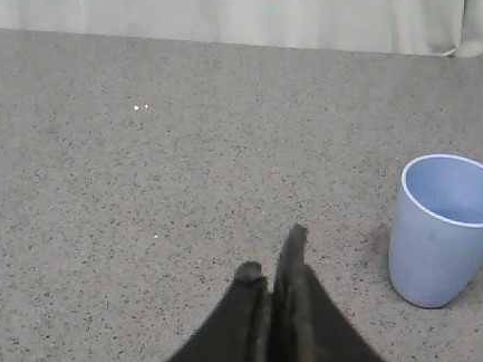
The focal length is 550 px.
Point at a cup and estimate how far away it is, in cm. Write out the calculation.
Position in the image: (454, 205)
Edge pixels: (398, 293), (476, 161)
Apparent span = sqrt((476 - 398)^2 + (293 - 161)^2) = 153 px
Actual span: about 11.9 cm
Distance from the camera = focal length * actual span / apparent span = 550 * 11.9 / 153 = 42.8 cm
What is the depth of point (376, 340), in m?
0.410
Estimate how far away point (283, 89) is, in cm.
68.5
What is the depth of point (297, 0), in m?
0.731
